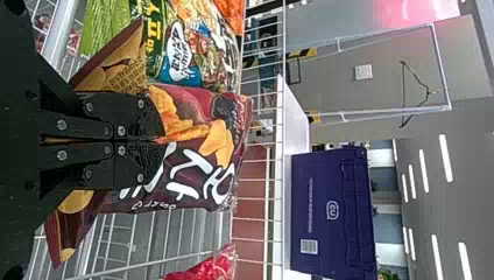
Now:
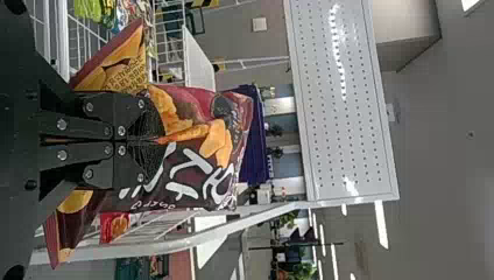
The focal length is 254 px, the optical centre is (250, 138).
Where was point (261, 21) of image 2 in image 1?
[366, 68]
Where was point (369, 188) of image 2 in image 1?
out of view
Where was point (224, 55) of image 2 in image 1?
[320, 107]
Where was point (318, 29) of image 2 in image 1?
out of view
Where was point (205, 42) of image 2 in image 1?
[300, 92]
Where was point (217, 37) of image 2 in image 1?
[313, 87]
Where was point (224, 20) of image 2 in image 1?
[322, 69]
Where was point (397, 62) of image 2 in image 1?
out of view
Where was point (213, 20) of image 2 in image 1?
[312, 70]
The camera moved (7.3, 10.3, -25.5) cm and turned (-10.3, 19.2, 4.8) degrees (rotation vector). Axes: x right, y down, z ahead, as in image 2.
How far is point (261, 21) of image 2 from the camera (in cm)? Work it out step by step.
Match in image 1: (366, 68)
Lens distortion: small
Without the rotation = (366, 68) rotated by (10.3, -19.2, -4.8) degrees = (270, 18)
Shift in x = 270 - 261 = 9 px, too small to triangulate
Depth by eye ≈ 233.4 cm
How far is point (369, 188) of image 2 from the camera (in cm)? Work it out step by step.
Match in image 1: out of view, so can't triangulate
Depth by eye ≈ 53.4 cm
